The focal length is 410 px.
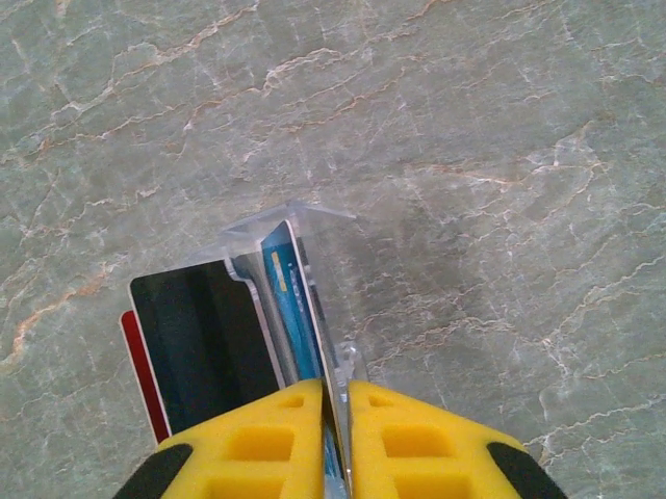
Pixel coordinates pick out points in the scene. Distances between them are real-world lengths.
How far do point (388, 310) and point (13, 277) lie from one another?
0.228m

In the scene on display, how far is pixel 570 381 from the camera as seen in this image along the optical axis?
0.584 ft

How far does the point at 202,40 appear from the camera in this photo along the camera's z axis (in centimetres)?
21.2

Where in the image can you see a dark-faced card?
(203, 338)

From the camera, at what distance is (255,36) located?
0.206 meters

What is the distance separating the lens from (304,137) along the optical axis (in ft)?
0.662

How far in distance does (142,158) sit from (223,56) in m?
0.071

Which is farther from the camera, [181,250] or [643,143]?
[181,250]

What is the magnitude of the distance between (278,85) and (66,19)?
5.42 inches

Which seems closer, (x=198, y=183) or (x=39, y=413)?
(x=198, y=183)

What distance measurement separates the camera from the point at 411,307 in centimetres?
19.3

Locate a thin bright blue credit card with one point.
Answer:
(288, 313)

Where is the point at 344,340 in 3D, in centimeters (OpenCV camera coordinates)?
(0.4, 4.6, 20.0)

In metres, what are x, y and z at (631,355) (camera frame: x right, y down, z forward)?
(0.126, 0.047, 0.173)

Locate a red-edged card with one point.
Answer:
(141, 364)

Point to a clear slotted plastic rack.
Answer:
[313, 213]

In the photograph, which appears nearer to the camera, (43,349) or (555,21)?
(555,21)

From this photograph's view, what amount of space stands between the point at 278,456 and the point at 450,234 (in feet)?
0.455

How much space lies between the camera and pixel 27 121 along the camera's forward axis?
9.40 inches

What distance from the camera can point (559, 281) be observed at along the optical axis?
0.584ft

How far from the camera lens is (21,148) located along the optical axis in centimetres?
24.0
